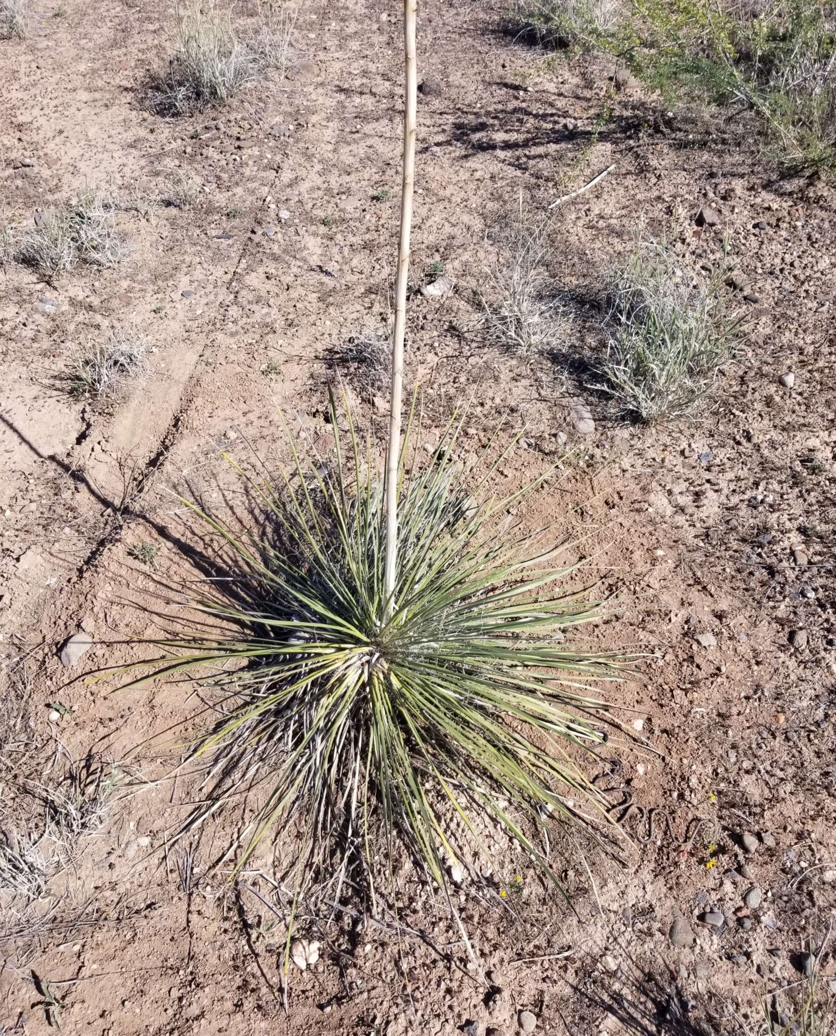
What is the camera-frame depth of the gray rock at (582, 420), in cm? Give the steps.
Opposite edges: (575, 403), (588, 434)
Actual span across the line of sight ≈ 16.0 cm
Span in the image = sqrt((588 - 575)^2 + (434 - 403)^2) = 34 px
Focal length ≈ 840 px
Distance from the camera = focal length * actual span / span in the image = 840 * 16.0 / 34 = 395.3 cm
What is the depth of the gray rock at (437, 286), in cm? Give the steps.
Opposite edges: (424, 297), (450, 281)
Actual span across the line of sight ≈ 16.9 cm
Span in the image = sqrt((450 - 424)^2 + (297 - 281)^2) = 31 px
Distance from the camera = focal length * actual span / span in the image = 840 * 16.9 / 31 = 457.9 cm
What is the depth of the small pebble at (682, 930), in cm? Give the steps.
Opposite edges: (680, 913), (680, 947)
Actual span across the line of sight ≈ 9.5 cm
Span in the image = 947 - 913 = 34 px
Distance from the camera = focal length * actual span / span in the image = 840 * 9.5 / 34 = 234.7 cm
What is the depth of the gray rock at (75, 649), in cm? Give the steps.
Opposite edges: (88, 634), (62, 665)
Actual span across the line of sight ≈ 14.4 cm
Span in the image = sqrt((88 - 62)^2 + (665 - 634)^2) = 40 px
Distance from the camera = focal length * actual span / span in the image = 840 * 14.4 / 40 = 302.4 cm
